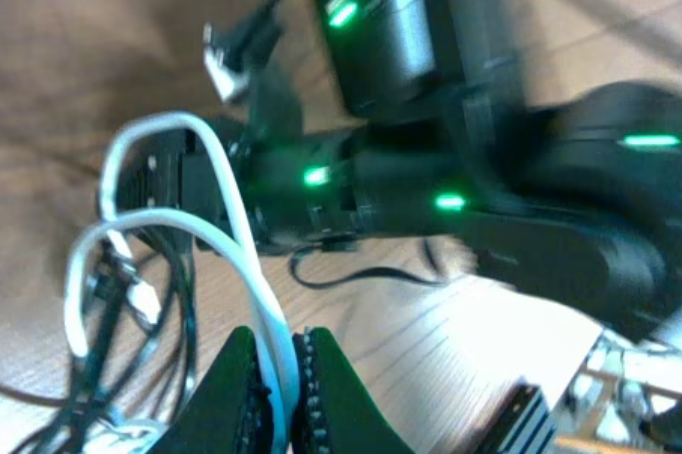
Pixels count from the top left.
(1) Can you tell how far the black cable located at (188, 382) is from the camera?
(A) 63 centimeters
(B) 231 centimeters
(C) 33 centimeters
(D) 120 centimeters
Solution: C
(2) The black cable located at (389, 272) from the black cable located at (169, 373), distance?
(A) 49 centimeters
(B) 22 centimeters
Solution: B
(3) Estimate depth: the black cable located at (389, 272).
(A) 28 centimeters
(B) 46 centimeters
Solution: B
